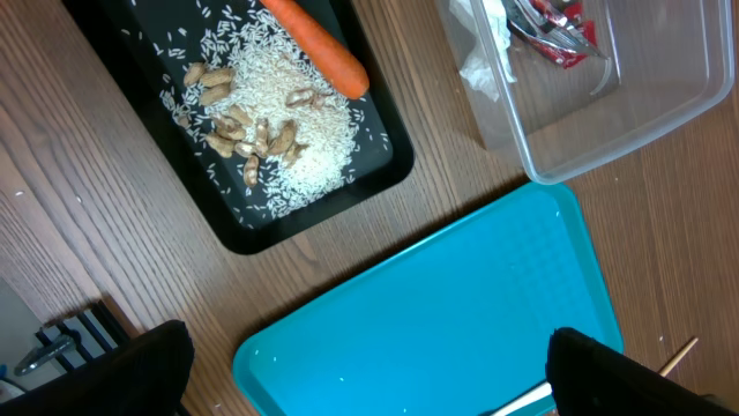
> What horizontal-and-vertical displacement aligns the gripper with the carrot (centimetres)?
3.0 cm to the left, 4.5 cm up
> distance gripper fingertips→the black tray at (249, 231) (centimetres)?
About 28.9 cm
> lateral delta fingertips to the teal tray at (419, 341)
Use centimetres.
5.6 cm to the right
> how far in front of the tool tip is the teal tray at (419, 341), along the approach
Use centimetres.
About 25.0 cm
> What's the forward offset of the carrot from the fingertips along the tool axis (centimetres)?
About 26.1 cm
